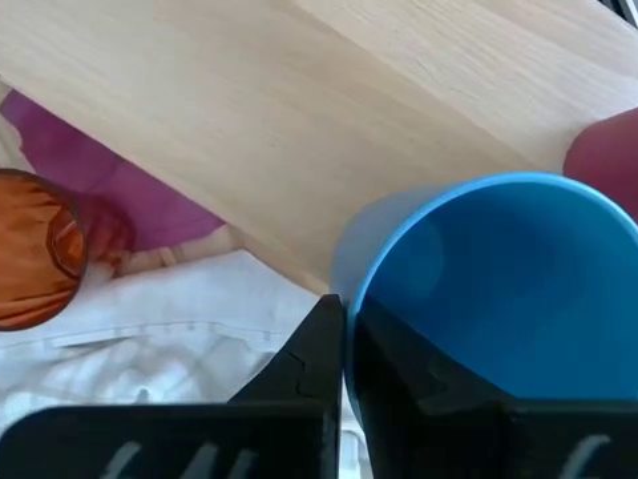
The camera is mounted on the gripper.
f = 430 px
**Which is more close to camera, the surface at 396,382 or the surface at 564,350?**
surface at 396,382

**Quick one: depth of the surface at 222,56? I need it in inches. Digits only.**
8.1

**what is distance of the surface at 605,40 to the camera
I need it in inches. Digits only.**
8.7

**what's the real distance the surface at 286,73 to the surface at 605,40
I need it in inches. Digits only.**
6.5

**How far into the scene is the surface at 286,73, counting from the camera? I need it in inches. Digits only.**
8.2

**What's the camera depth reading for the surface at 31,51? I need it in inches. Digits only.**
7.7

**Checking: how far is the surface at 363,169 from my camera right now? I need it in inches. Digits only.**
8.4

**Please compute the straight-line distance between the surface at 31,51 and the surface at 363,169. I need it in inches. Digits only.**
6.5

